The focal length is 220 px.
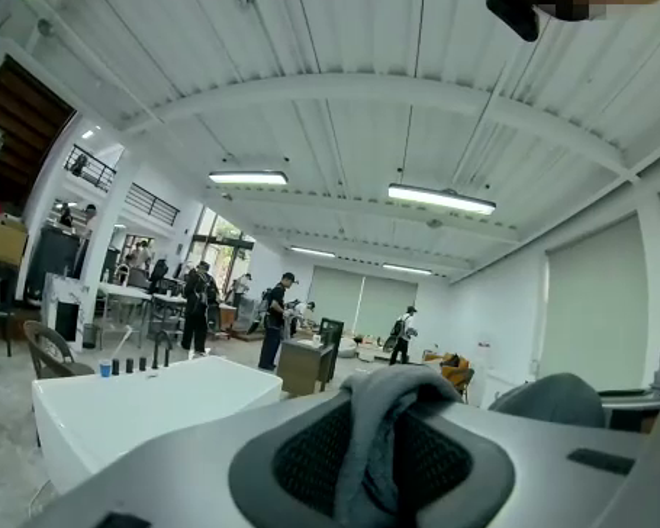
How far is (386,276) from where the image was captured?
16.518 ft

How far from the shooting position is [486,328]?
330.0 cm

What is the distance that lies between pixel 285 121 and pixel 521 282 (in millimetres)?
3875

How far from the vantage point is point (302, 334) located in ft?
17.299

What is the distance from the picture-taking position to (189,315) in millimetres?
3280

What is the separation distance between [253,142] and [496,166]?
108.54 inches

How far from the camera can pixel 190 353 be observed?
317.0 cm

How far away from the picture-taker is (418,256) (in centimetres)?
449.6

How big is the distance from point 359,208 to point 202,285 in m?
2.767

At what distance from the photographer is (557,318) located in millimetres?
1809

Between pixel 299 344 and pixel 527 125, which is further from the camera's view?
pixel 299 344

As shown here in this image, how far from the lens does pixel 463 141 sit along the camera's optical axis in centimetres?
164.2

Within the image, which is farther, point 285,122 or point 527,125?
point 285,122

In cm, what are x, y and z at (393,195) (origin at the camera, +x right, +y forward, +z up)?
(68.3, 229.1, 76.8)

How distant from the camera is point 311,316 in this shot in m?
5.293

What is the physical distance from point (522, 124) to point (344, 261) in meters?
4.425

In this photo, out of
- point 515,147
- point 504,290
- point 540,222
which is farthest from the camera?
point 504,290

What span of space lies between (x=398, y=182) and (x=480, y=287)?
3061 mm

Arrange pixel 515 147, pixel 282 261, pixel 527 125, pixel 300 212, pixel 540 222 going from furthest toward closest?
pixel 282 261 → pixel 300 212 → pixel 540 222 → pixel 515 147 → pixel 527 125

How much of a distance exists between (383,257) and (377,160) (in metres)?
2.724

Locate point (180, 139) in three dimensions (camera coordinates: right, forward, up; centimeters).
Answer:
(-213.8, 267.4, 174.1)

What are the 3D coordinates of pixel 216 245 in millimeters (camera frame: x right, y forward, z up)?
(-3008, 5661, 500)

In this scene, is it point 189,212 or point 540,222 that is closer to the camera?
point 540,222
